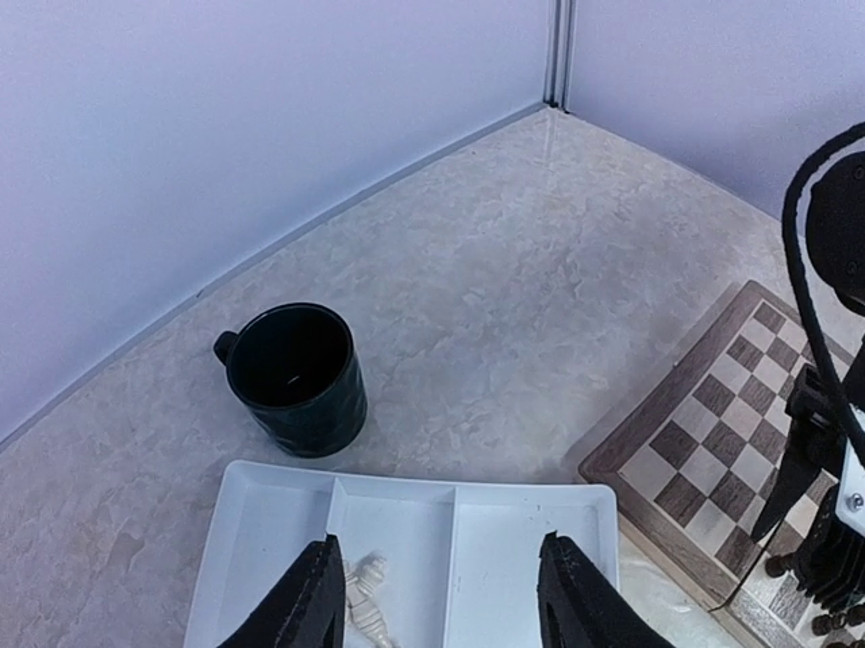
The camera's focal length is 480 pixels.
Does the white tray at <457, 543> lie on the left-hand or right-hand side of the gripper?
Pretty sure it's right.
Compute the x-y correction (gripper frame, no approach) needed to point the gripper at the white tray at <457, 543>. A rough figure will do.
Move the gripper 2cm to the right and 18cm down.
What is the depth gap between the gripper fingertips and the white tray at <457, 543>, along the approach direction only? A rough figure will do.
14cm more.
